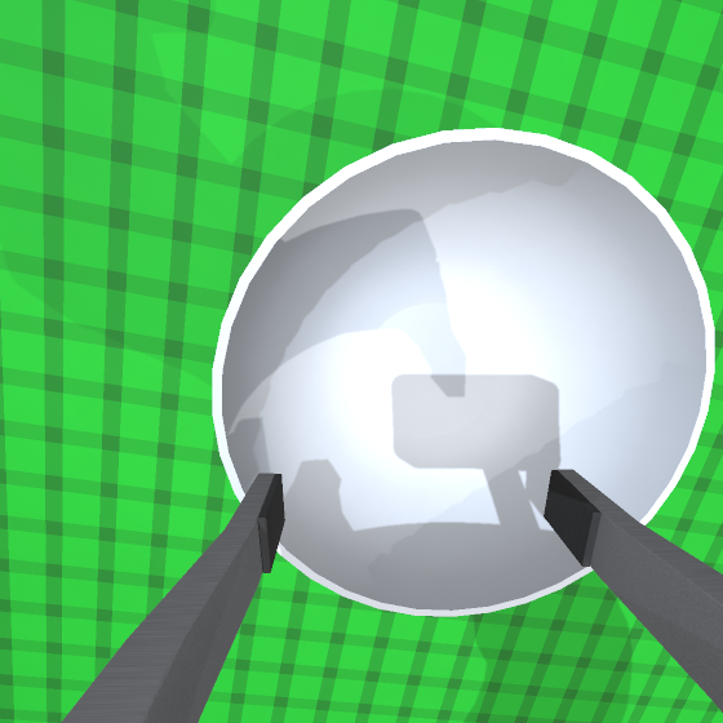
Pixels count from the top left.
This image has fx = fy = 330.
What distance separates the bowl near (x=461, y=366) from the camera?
It's roughly 0.161 metres from the lens.
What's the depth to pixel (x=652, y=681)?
Somewhere near 0.218 metres.
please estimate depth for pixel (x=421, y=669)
Roughly 0.206 metres.
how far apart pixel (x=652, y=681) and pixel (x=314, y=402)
Somewhere around 0.294 metres.
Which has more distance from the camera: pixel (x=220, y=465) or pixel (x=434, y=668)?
Pixel (x=434, y=668), by depth.
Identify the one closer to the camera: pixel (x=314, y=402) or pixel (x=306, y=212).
Looks like pixel (x=306, y=212).
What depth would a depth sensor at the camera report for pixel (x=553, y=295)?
Roughly 0.142 metres.
